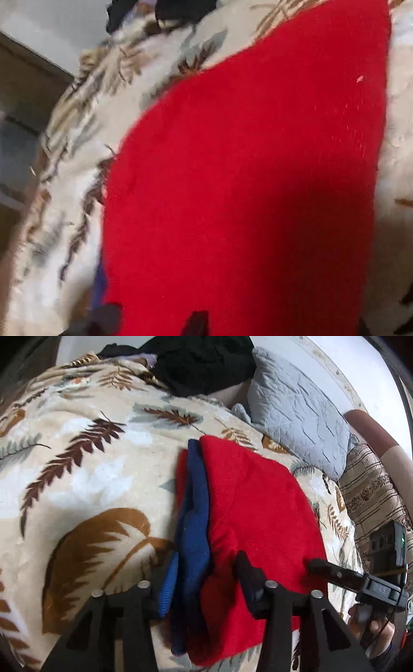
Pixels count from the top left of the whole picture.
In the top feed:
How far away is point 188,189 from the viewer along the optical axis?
16.8 cm

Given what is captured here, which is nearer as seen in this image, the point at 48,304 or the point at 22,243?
the point at 48,304

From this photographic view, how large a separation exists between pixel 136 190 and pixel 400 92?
0.558ft

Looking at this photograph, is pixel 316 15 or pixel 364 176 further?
pixel 316 15

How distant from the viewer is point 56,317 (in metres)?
0.33

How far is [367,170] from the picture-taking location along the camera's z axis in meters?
0.13

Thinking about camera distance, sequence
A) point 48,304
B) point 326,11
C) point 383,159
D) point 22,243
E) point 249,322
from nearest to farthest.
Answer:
point 249,322 < point 383,159 < point 326,11 < point 48,304 < point 22,243

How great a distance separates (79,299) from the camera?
30.4cm

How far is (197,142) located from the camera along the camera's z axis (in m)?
0.18

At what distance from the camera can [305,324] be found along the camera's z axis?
9.5cm

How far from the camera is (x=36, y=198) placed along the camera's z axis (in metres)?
0.71

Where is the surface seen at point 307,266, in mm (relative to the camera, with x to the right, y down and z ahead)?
(35, 34, 106)

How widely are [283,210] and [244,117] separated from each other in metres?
0.07

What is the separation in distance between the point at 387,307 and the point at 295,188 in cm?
6.5

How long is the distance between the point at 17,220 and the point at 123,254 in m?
1.10

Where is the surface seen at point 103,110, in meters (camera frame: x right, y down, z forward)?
(-0.182, -0.105, 0.555)

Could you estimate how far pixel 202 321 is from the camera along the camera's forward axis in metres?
0.11
